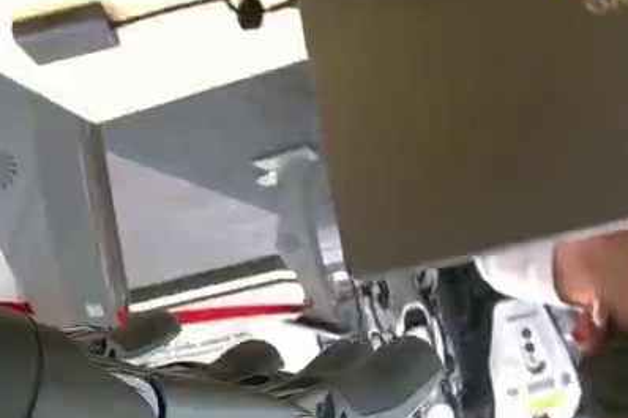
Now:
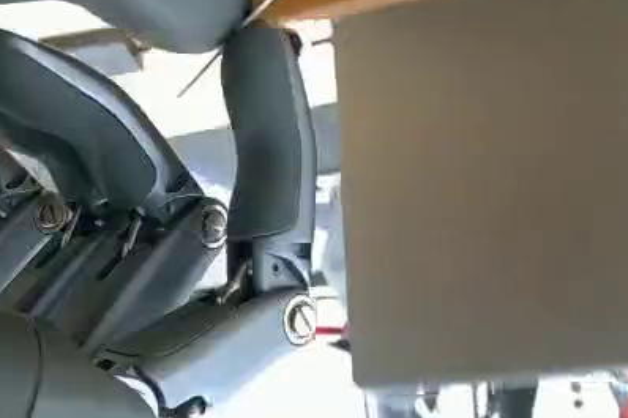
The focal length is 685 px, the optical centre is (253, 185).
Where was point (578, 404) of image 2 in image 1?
[529, 348]
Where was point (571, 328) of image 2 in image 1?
[519, 210]
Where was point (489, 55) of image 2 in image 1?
[432, 0]
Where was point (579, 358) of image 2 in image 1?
[527, 232]
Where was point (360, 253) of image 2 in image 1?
[340, 172]
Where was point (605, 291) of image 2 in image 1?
[543, 178]
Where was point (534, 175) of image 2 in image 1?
[478, 94]
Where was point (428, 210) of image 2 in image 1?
[393, 131]
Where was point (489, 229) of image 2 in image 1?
[446, 140]
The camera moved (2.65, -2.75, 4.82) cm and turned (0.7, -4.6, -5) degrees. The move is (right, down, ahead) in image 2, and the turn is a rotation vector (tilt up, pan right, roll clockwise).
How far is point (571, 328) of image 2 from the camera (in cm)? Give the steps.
In image 1: (519, 210)
Lens distortion: small
With the camera's turn undone = (519, 210) rotated by (-0.7, 4.6, 5) degrees = (581, 246)
Shift in y = 246 - 328 = -82 px
Pixels from centre = 246 - 185 = 61 px
Depth = (focal length · move down - pixels from centre · move ahead) / shift = (685 · (-2.75) - 61 · 4.82) / (-82) = (-1883.75 - 294.02) / (-82) = -2177.77 / (-82) = 26.6 cm
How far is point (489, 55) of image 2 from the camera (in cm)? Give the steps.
In image 1: (432, 0)
Lens distortion: small
With the camera's turn undone = (432, 0) rotated by (-0.7, 4.6, 5) degrees = (507, 23)
Shift in y = 23 - 55 = -32 px
Pixels from centre = 23 - 185 = -162 px
Depth = (focal length · move down - pixels from centre · move ahead) / shift = (685 · (-2.75) - (-162) · 4.82) / (-32) = (-1883.75 - (-780.84)) / (-32) = -1102.91 / (-32) = 34.5 cm
